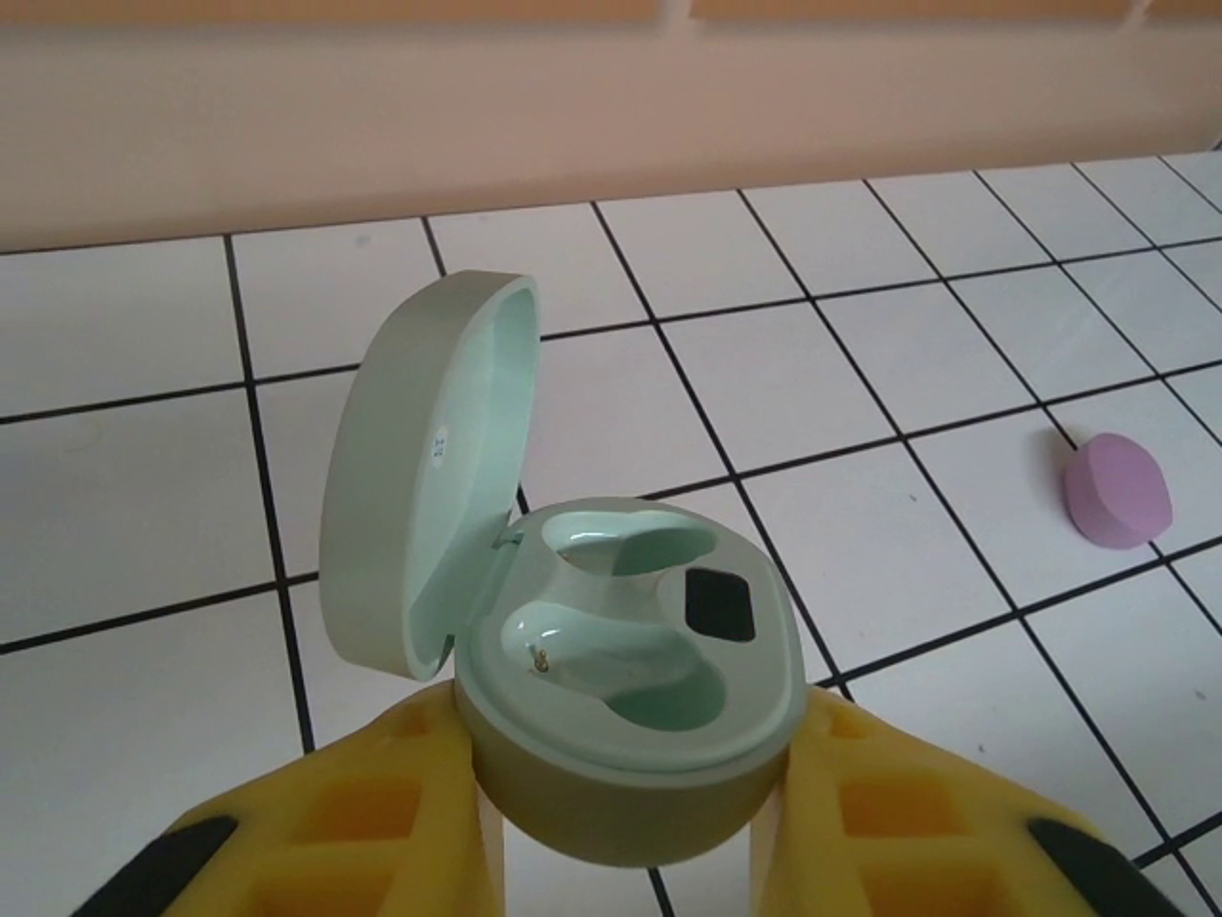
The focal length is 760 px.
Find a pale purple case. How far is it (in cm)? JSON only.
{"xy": [1117, 497], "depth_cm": 36.0}
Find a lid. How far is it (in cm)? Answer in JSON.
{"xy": [434, 425], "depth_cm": 7.7}
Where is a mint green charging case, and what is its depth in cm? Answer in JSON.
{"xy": [613, 765], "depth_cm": 7.0}
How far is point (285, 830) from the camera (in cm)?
6.2
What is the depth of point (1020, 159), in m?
0.578
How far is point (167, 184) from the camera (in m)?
0.355
